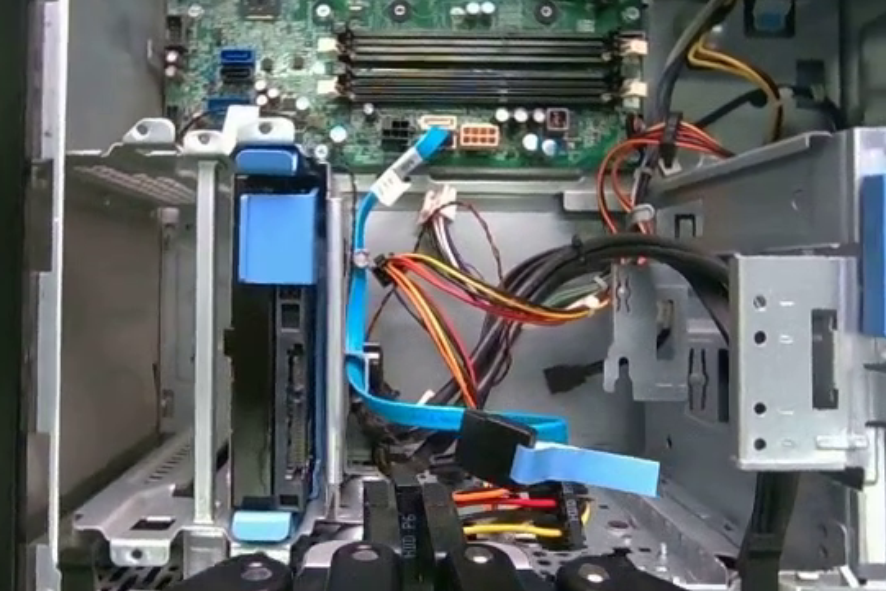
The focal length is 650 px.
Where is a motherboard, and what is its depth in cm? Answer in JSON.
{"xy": [377, 2], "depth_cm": 33.4}
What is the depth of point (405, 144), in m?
0.332
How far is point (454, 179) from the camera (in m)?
0.342
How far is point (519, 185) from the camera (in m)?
0.341
